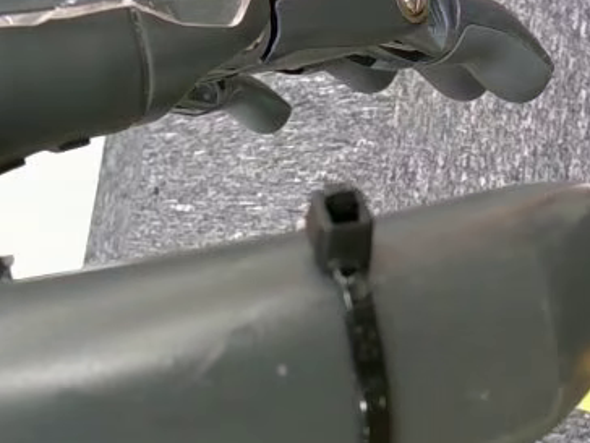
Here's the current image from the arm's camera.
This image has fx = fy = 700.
The distance from the camera to the spot at (180,185) is 103 centimeters.
Comparing how far the spot at (589,10) and the spot at (140,154) are from the camera, the farther is the spot at (140,154).
From where the picture was taken, the spot at (141,226) is about 107 centimeters away.
